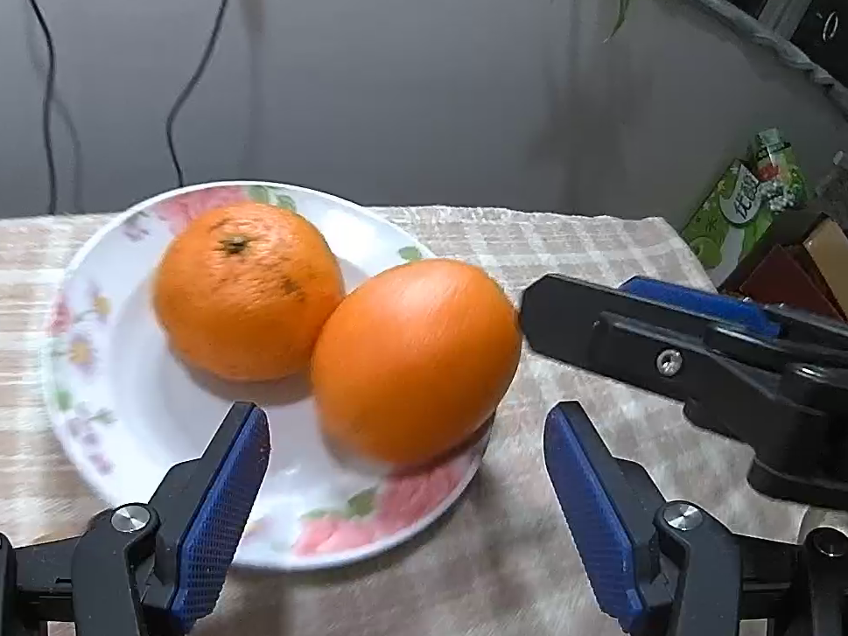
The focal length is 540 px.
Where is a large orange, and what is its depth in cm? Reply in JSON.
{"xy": [415, 360], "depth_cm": 16.1}
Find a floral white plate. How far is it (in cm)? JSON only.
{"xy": [128, 411], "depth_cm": 17.2}
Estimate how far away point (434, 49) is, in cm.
44.5
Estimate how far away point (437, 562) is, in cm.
18.5
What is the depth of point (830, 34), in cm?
148.4
